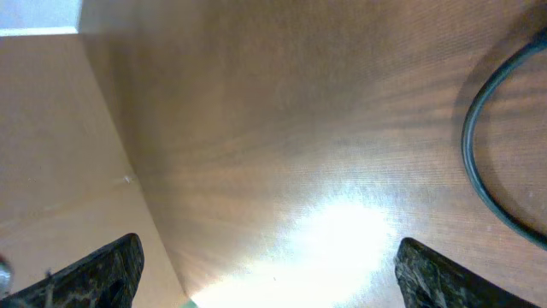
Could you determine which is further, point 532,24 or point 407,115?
point 407,115

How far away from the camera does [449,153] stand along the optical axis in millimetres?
175

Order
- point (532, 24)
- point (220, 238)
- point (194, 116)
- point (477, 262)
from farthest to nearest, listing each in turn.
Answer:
1. point (220, 238)
2. point (194, 116)
3. point (477, 262)
4. point (532, 24)

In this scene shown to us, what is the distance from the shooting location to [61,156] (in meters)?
0.687

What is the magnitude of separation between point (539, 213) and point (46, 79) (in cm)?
92.6

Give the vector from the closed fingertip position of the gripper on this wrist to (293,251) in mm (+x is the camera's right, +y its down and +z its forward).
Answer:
(28, 85, 243)

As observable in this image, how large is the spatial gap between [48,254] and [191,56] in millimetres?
616

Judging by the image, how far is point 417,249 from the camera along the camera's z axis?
84mm

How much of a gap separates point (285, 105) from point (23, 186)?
703 millimetres

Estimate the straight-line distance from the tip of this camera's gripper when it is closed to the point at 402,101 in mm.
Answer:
144

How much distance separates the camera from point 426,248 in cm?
8.2

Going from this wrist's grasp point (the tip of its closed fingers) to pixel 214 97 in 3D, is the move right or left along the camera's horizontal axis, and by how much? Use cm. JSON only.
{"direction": "left", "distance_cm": 7.3}

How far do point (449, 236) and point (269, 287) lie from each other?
0.295m

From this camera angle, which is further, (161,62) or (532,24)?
(161,62)

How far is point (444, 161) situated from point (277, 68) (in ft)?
0.516

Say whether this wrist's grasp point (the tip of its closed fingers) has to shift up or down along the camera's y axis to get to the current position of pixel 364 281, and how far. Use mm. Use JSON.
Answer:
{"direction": "down", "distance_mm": 90}

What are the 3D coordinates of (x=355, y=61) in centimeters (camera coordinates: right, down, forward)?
(6.1, -6.7, 20.1)

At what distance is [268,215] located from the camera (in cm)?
35.2

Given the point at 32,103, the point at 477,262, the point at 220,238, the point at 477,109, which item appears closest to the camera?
the point at 477,109

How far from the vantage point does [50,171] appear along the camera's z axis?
67.0 centimetres

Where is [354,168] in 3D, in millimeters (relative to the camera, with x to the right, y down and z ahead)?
(70, 13, 232)

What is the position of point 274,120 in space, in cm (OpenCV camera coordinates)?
(0.4, -3.3, 28.5)

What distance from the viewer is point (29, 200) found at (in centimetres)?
63.8

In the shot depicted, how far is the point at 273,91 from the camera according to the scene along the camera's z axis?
27.3 centimetres

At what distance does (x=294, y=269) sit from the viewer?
1.147 ft

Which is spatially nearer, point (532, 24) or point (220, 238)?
point (532, 24)

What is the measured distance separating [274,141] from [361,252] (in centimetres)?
13.8
